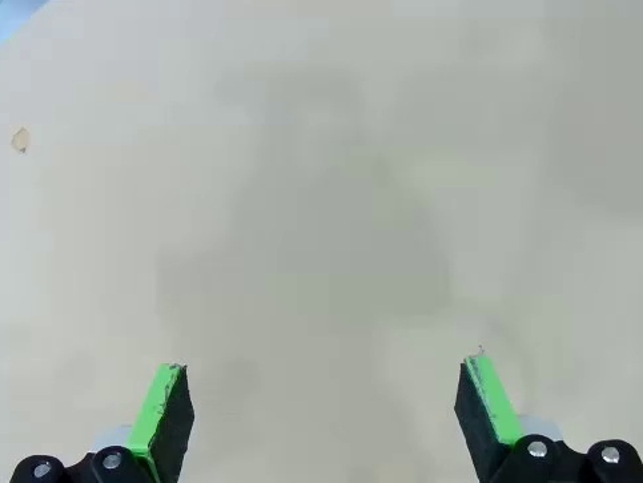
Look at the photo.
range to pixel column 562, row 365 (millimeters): 237
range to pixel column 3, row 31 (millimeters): 1406
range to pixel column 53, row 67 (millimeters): 297
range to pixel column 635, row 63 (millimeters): 250
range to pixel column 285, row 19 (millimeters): 279
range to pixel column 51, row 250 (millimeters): 279
